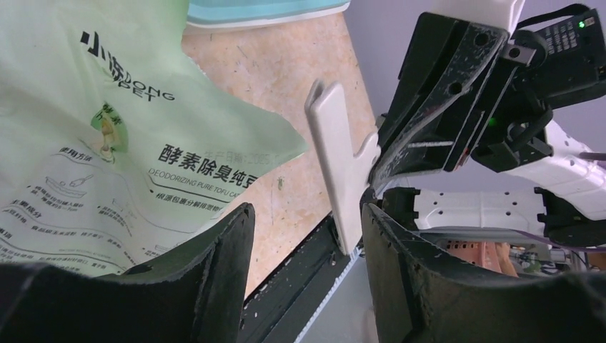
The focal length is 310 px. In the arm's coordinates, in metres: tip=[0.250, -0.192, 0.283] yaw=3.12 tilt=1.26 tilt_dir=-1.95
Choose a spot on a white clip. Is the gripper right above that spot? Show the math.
White clip: pixel (346, 167)
Spot straight below the gripper: (197, 221)
Error right in the picture ≈ 0.014 m
Error up in the picture ≈ 0.022 m
Picture right, in the arm's axes = (cos(yaw), sin(yaw)) = (cos(3.12), sin(3.12)) = (-1.000, 0.022)
Picture up, in the arm's axes = (-sin(yaw), cos(yaw)) = (-0.022, -1.000)
Move = error right * picture right + error up * picture up = 0.014 * (-1.000, 0.022) + 0.022 * (-0.022, -1.000) = (-0.014, -0.022) m
New position = tip + move = (0.250, -0.192) + (-0.014, -0.022) = (0.236, -0.214) m
Distance to move = sqrt((-0.014)^2 + (-0.022)^2) = 0.026 m
Lined up (within 0.02 m)? 0.026 >= 0.02, so no
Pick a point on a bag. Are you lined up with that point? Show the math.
Bag: pixel (135, 148)
Spot straight below the gripper: (197, 221)
Error right in the picture ≈ -0.056 m
Error up in the picture ≈ 0.036 m
Picture right, in the arm's axes = (cos(yaw), sin(yaw)) = (cos(3.12), sin(3.12)) = (-1.000, 0.022)
Picture up, in the arm's axes = (-sin(yaw), cos(yaw)) = (-0.022, -1.000)
Move = error right * picture right + error up * picture up = -0.056 * (-1.000, 0.022) + 0.036 * (-0.022, -1.000) = (0.055, -0.037) m
New position = tip + move = (0.250, -0.192) + (0.055, -0.037) = (0.305, -0.229) m
Distance to move = sqrt(0.055^2 + (-0.037)^2) = 0.066 m
Lined up (within 0.02 m)? 0.066 >= 0.02, so no
